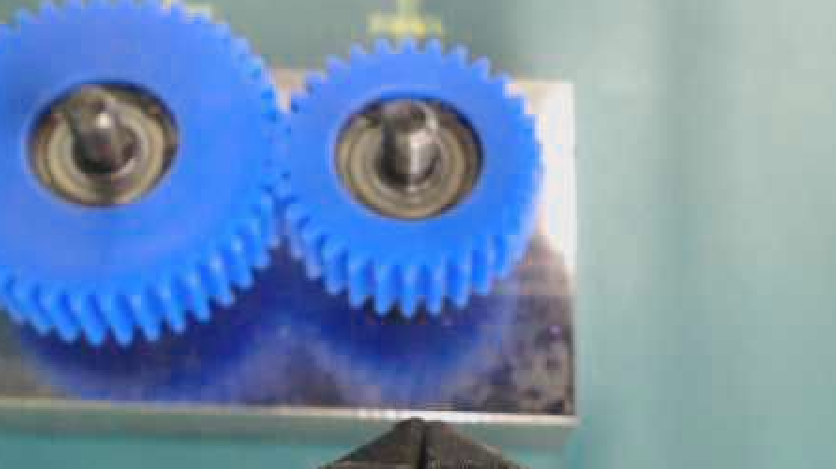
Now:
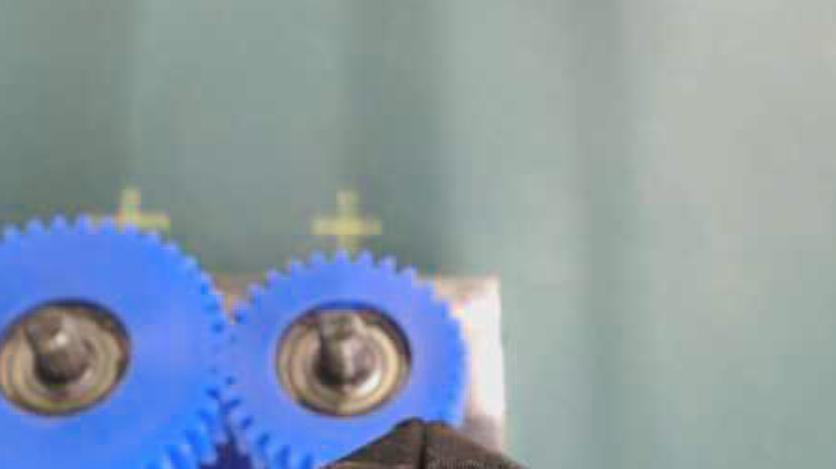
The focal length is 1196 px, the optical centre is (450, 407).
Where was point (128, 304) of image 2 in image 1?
[174, 89]
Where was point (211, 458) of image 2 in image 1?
[263, 262]
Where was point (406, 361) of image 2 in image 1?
[476, 161]
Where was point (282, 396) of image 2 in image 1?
[342, 195]
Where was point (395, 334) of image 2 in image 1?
[465, 132]
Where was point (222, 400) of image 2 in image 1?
[277, 196]
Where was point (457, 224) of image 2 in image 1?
[528, 25]
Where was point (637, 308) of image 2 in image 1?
[720, 125]
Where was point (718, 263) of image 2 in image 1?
[810, 79]
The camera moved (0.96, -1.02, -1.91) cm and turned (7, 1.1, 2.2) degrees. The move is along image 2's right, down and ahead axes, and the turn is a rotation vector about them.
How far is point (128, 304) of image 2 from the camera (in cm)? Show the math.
Same point in image 1: (174, 89)
Lens distortion: small
Corrected for the turn = (174, 89) rotated by (-7, -1.1, -2.2) degrees = (148, 251)
Disparity in y = 251 - 304 = -53 px
Pixels from centre = 251 - 407 = -156 px
Depth = (focal length * move down - pixels from centre * move ahead) / disparity = (1196 * (-1.02) - (-156) * (-1.91)) / (-53) = (-1219.92 - 297.96) / (-53) = -1517.88 / (-53) = 28.6 cm
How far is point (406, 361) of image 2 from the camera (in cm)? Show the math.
Same point in image 1: (476, 161)
Lens distortion: small
Corrected for the turn = (476, 161) rotated by (-7, -1.1, -2.2) degrees = (446, 310)
Disparity in y = 310 - 361 = -51 px
Pixels from centre = 310 - 407 = -97 px
Depth = (focal length * move down - pixels from centre * move ahead) / disparity = (1196 * (-1.02) - (-97) * (-1.91)) / (-51) = (-1219.92 - 185.27) / (-51) = -1405.19 / (-51) = 27.6 cm
